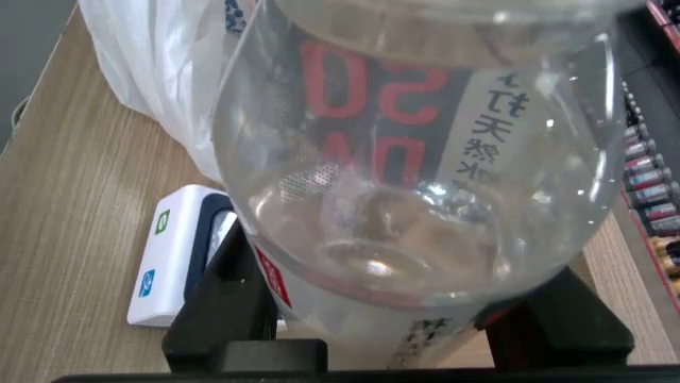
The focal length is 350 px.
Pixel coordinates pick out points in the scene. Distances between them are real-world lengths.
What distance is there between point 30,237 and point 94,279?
1.77 inches

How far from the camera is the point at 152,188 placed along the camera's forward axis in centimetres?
28.5

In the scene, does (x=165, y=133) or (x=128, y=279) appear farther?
(x=165, y=133)

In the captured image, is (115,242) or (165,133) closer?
(115,242)

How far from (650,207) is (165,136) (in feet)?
6.853

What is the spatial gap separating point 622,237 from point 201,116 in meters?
0.310

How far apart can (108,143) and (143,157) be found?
2.7 cm

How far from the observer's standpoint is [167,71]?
253 mm

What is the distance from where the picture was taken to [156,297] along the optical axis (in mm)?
218

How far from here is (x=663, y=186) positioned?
63.70 inches

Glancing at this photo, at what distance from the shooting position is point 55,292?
22.0 centimetres

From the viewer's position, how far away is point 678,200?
62.59 inches

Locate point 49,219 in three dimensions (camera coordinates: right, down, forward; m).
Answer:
(-0.191, 0.020, 0.231)

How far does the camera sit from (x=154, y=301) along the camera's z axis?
21.8 centimetres

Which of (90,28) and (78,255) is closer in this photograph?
(78,255)

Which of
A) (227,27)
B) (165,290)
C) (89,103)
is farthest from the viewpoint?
(227,27)

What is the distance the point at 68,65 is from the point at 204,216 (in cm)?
17.1

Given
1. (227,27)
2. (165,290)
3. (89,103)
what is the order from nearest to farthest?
(165,290) → (89,103) → (227,27)

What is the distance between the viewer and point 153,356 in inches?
9.54

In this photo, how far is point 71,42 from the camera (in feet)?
0.933

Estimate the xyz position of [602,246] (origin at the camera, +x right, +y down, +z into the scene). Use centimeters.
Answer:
(18.7, 3.9, 24.2)

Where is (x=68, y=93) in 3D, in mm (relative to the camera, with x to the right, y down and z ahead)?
(-206, -75, 268)

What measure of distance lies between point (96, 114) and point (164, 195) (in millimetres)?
81
